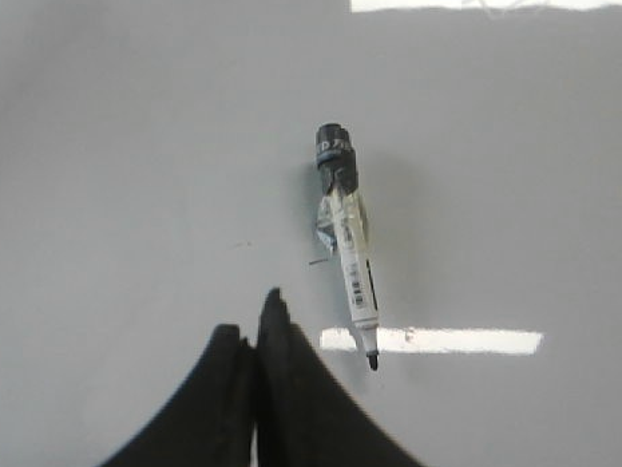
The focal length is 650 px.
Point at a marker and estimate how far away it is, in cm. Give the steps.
Position in the image: (351, 244)
Endpoints: (329, 123), (353, 325)
Apparent size = √((353 - 329)² + (325 - 123)²) = 203 px
Physical size ≈ 11.4 cm
Depth = focal length × physical size / apparent size = 650 × 11.4 / 203 = 36.5 cm
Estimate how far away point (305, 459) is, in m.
0.077
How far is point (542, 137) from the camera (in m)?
0.398
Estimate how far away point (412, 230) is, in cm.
38.6
